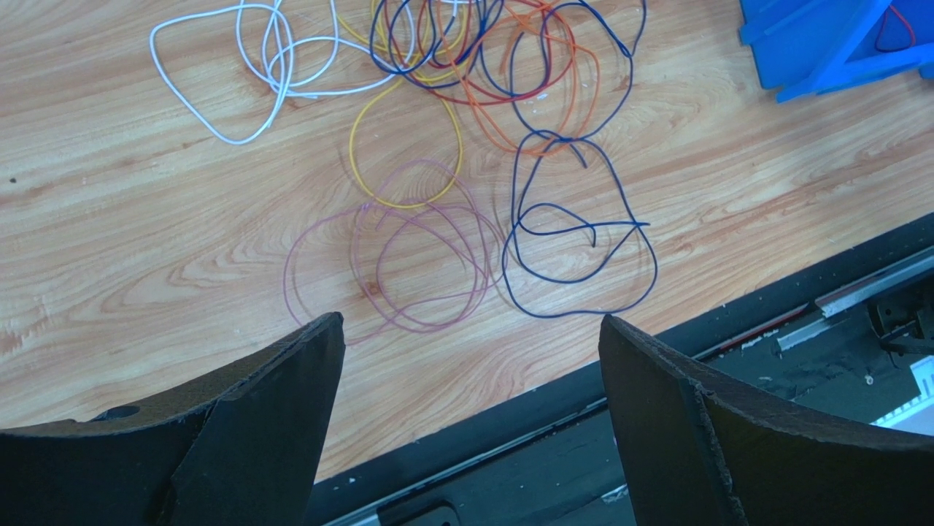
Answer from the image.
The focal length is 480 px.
fingertip-to-blue bin @ (x=812, y=37) distance	0.378 meters
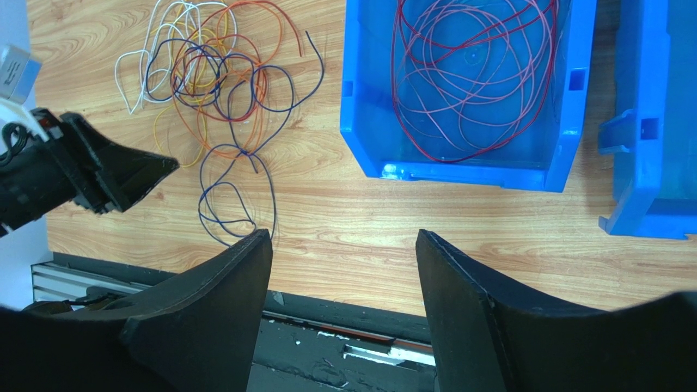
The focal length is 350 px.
fingertip-to-blue plastic bin @ (x=524, y=159) distance	0.223 meters
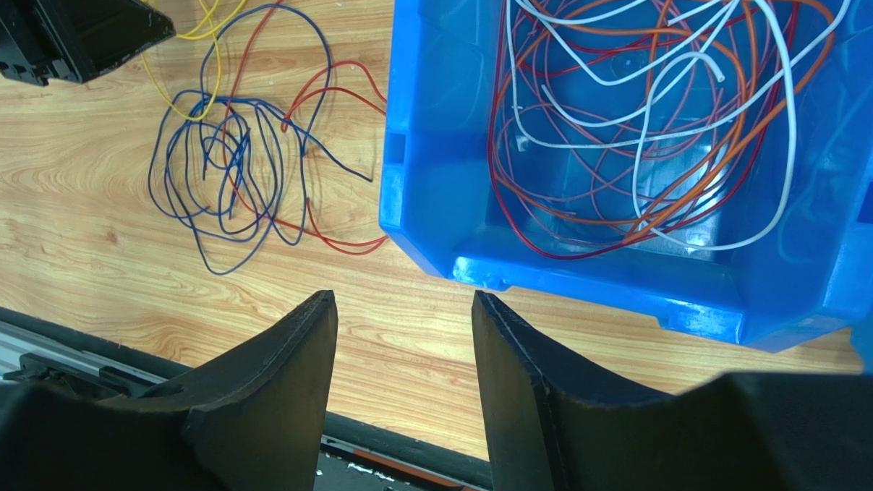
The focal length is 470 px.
fingertip-to-blue plastic bin @ (x=761, y=296) distance	0.137 meters
